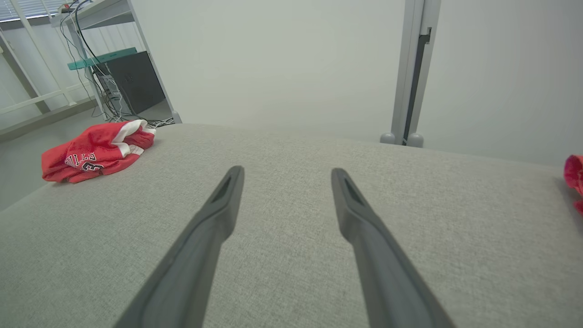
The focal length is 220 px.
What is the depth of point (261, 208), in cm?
25.6
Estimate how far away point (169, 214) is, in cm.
27.0
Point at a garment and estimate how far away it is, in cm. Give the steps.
Position in the image: (96, 150)
Edge pixels: (91, 125), (104, 174)
Size in pixels = √((104 − 91)² + (174 − 125)²) = 51 px
Real size ≈ 8.9 cm
Depth = focal length × real size ÷ size in pixels = 220 × 8.9 ÷ 51 = 38.4 cm
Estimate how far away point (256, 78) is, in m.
0.744
